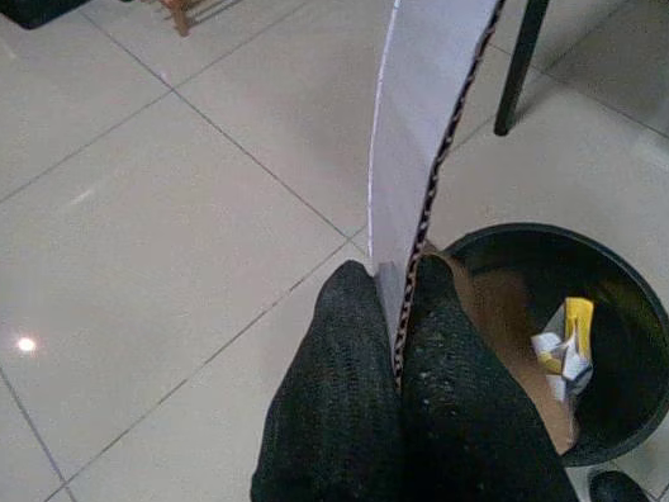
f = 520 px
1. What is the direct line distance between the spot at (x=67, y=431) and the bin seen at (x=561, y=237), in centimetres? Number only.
68.7
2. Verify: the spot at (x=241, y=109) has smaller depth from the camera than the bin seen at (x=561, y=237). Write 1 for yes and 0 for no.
0
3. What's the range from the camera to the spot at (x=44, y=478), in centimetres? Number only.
67.5
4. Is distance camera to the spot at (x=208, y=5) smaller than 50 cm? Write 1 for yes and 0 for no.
0
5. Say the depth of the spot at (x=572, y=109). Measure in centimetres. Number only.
93.0
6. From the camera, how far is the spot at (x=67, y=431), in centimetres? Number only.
70.4
